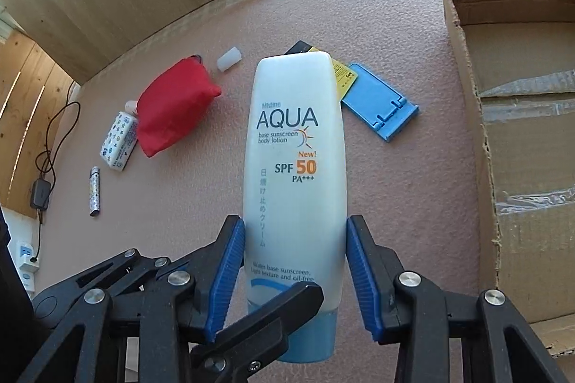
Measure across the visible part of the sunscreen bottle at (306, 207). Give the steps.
Real size ≈ 4.3 cm
Edge pixels: (243, 207), (345, 207)
Size in pixels = 345 - 243 = 102 px
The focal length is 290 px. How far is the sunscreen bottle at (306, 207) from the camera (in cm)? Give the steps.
Depth = focal length * real size / size in pixels = 290 * 4.3 / 102 = 12.2 cm
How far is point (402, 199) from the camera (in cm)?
19.6
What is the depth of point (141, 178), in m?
0.34
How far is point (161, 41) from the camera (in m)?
0.46
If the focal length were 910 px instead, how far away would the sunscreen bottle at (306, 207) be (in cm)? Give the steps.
Depth = focal length * real size / size in pixels = 910 * 4.3 / 102 = 38.4 cm
